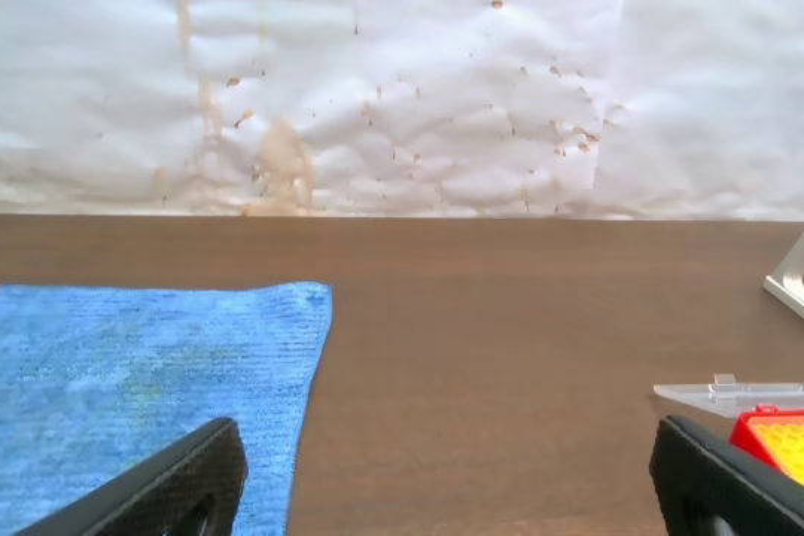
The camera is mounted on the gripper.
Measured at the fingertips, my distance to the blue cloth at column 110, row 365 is 35.4 centimetres.
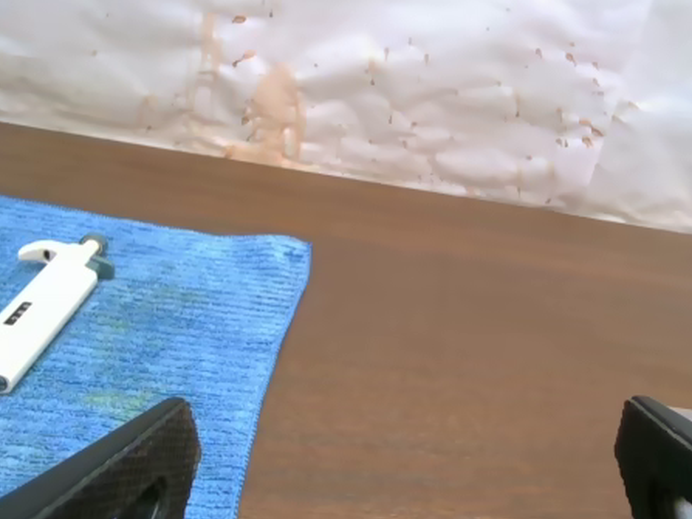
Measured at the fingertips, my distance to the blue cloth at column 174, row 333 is 28.5 centimetres.
